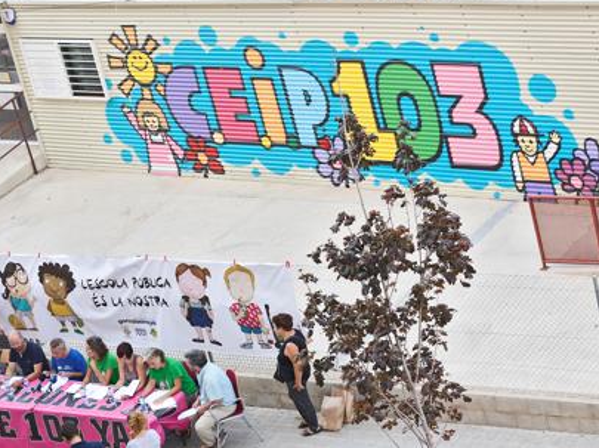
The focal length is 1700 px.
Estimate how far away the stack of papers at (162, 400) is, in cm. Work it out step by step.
Edge pixels: (146, 402), (173, 398)
Actual size ≈ 30.2 cm
Size in pixels = sqrt((173 - 146)^2 + (402 - 398)^2) = 27 px
Distance = focal length * actual size / size in pixels = 1700 * 30.2 / 27 = 1901.5 cm
